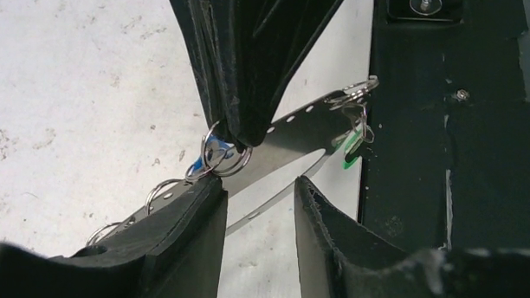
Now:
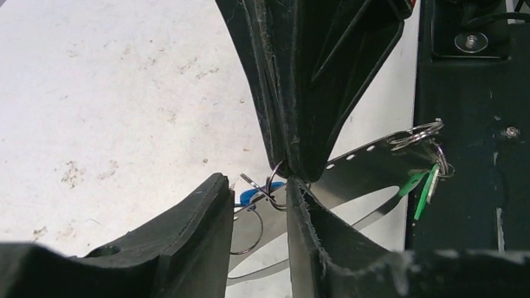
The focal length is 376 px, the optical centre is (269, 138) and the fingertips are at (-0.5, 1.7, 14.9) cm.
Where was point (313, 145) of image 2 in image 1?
[254, 107]
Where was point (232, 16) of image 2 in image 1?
out of view
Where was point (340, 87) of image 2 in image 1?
[285, 44]
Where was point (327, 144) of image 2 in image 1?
[270, 105]
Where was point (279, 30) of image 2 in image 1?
out of view
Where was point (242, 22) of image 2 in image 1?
out of view
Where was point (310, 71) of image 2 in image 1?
[251, 25]
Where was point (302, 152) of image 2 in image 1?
[243, 115]
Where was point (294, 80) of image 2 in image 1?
[234, 35]
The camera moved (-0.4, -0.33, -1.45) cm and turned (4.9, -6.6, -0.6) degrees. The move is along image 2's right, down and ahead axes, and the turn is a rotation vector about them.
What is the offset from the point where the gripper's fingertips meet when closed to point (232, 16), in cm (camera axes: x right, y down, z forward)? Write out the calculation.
Same point in image 1: out of view, so can't triangulate
Depth by eye ≈ 14.4 cm
Right of the camera = (x - centre x) · depth / focal length = (232 - 269) · 14.4 / 376 = -1.4 cm
Down from the camera = (y - centre y) · depth / focal length = (16 - 138) · 14.4 / 376 = -4.7 cm
Offset = (right, down, depth) - fingertips = (-1.4, -4.7, 14.4) - (-0.5, 1.7, 14.9) = (-0.9, -6.4, -0.5) cm
Would closing now pinch that exact spot? no
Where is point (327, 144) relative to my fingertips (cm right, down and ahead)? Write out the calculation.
Same point in image 1: (270, 105)
Lens distortion: too large to triangulate
Depth by eye ≈ 14.8 cm
Right of the camera = (x - centre x) · depth / focal length = (327 - 269) · 14.8 / 376 = 2.3 cm
Down from the camera = (y - centre y) · depth / focal length = (144 - 138) · 14.8 / 376 = 0.2 cm
Offset = (right, down, depth) - fingertips = (2.3, 0.2, 14.8) - (-0.5, 1.7, 14.9) = (2.8, -1.5, -0.1) cm
Would closing now pinch that exact spot? maybe
